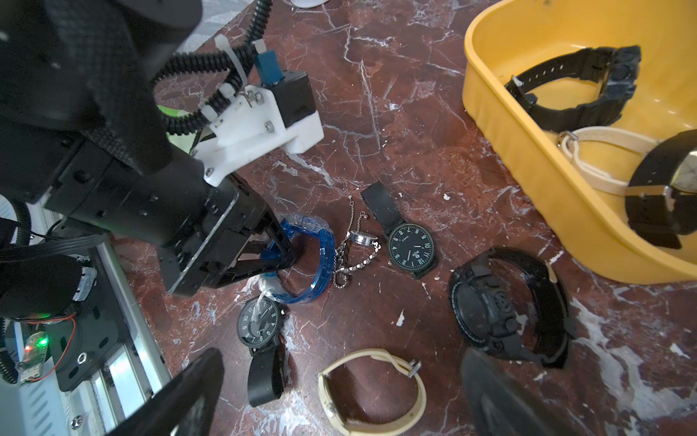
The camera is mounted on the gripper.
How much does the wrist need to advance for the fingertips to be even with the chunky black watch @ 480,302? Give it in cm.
5 cm
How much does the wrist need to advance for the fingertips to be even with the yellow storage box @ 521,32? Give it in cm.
23 cm
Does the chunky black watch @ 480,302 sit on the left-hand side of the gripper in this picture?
No
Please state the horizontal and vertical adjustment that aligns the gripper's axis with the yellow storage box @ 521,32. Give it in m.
Right: 0.18 m, then up: 0.13 m
